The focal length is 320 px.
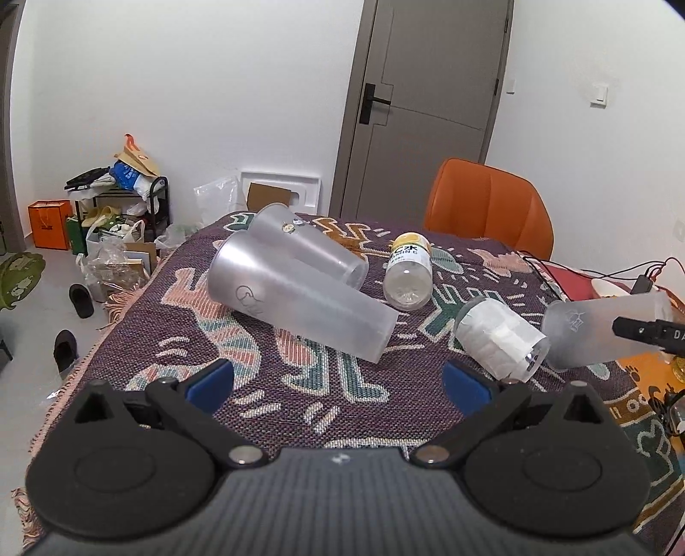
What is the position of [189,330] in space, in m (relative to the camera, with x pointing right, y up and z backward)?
(-0.152, -0.045, -0.295)

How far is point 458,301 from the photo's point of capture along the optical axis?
1.399 ft

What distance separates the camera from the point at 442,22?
1.221 metres

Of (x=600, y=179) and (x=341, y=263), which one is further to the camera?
(x=600, y=179)

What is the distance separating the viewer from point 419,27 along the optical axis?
124.1cm

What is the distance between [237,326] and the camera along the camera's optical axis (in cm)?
31.7

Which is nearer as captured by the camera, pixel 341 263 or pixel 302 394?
pixel 302 394

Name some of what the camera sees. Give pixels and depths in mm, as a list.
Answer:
- yellow-capped bottle (407,271): 369 mm
- patterned cloth (299,393): 259 mm
- white-labelled bottle (498,337): 271 mm

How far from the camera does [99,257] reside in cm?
99.5

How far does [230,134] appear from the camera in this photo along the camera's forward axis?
1522 millimetres

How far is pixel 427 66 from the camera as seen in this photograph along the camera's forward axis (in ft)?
4.484

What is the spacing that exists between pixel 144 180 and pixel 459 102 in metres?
1.782

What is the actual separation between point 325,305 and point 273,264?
63 mm

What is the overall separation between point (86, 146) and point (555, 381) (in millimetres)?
2369

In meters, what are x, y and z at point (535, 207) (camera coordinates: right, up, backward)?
(0.622, 0.247, -0.851)

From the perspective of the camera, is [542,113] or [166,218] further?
[166,218]

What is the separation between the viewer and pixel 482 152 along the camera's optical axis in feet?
5.372

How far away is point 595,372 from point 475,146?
165.7 centimetres
